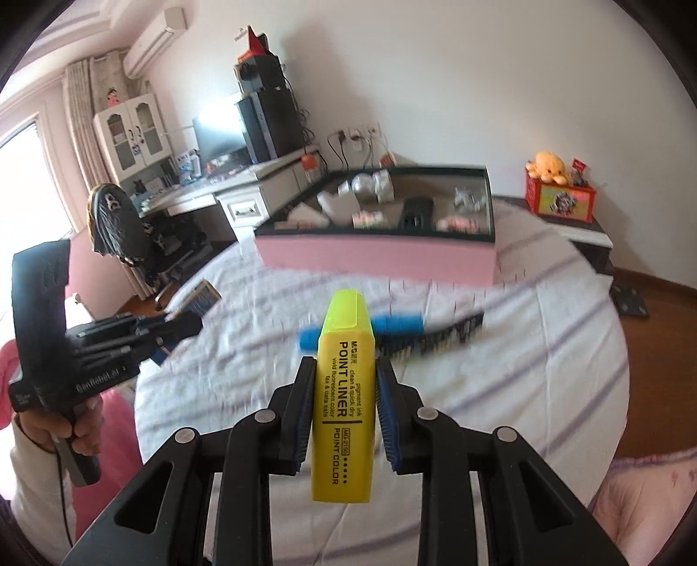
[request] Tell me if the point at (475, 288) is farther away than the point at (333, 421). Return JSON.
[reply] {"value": true}
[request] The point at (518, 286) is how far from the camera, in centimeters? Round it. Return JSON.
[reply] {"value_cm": 22}
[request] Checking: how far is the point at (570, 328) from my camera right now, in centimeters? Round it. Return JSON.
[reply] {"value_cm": 16}
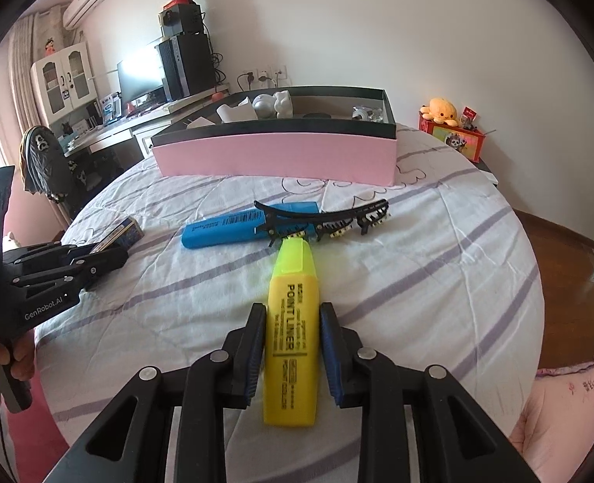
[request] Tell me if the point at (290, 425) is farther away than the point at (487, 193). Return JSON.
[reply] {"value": false}
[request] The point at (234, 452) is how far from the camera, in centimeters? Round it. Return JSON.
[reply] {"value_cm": 7}
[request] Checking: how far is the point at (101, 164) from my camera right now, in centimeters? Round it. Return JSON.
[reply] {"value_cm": 134}
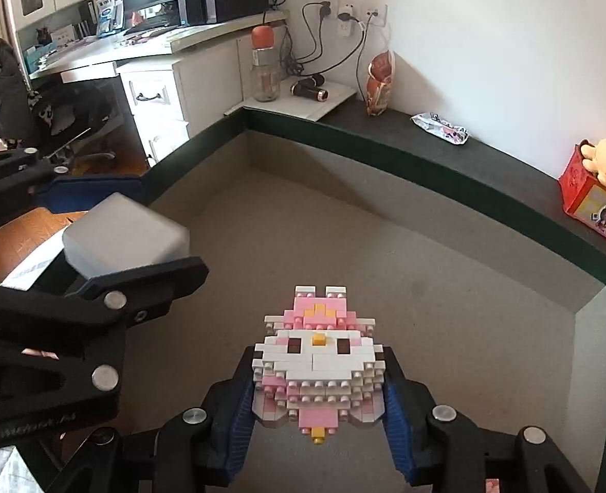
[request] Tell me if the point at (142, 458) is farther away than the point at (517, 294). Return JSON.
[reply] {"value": false}
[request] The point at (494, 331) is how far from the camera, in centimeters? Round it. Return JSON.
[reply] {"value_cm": 16}
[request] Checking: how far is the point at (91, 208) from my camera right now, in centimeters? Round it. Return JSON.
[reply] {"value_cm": 13}
